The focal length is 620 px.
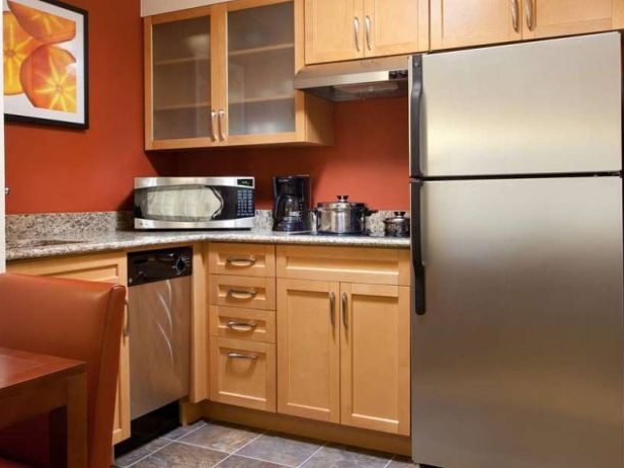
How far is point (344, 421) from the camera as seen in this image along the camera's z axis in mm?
2625

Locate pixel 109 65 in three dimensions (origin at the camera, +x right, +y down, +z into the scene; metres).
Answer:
(-1.05, -0.88, 3.21)

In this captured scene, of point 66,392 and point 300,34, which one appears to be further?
point 300,34

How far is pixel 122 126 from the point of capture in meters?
3.30

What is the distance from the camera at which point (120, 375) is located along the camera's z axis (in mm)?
2366

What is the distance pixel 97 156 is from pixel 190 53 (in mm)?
739

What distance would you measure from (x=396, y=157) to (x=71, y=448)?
2333 mm

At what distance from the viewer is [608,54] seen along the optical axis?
2119 mm

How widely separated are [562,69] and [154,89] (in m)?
2.14

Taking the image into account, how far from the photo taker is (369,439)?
2.67m

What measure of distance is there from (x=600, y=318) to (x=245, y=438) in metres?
1.55

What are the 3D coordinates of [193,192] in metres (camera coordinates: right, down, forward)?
(-0.58, -0.20, 3.06)

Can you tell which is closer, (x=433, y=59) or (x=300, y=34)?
(x=433, y=59)

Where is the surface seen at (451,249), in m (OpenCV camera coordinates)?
(0.52, 0.06, 2.32)

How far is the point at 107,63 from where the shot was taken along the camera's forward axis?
3.20m

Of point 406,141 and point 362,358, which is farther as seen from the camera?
point 406,141

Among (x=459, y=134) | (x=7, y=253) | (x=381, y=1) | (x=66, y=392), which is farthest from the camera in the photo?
(x=381, y=1)

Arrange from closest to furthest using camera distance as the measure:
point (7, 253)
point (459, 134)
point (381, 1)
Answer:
1. point (7, 253)
2. point (459, 134)
3. point (381, 1)

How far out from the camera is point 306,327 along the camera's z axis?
2.68m

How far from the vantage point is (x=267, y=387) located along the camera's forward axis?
2.77 metres

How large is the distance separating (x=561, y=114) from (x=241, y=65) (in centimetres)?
164

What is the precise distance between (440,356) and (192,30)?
2110 mm

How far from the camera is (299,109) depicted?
3.00 metres
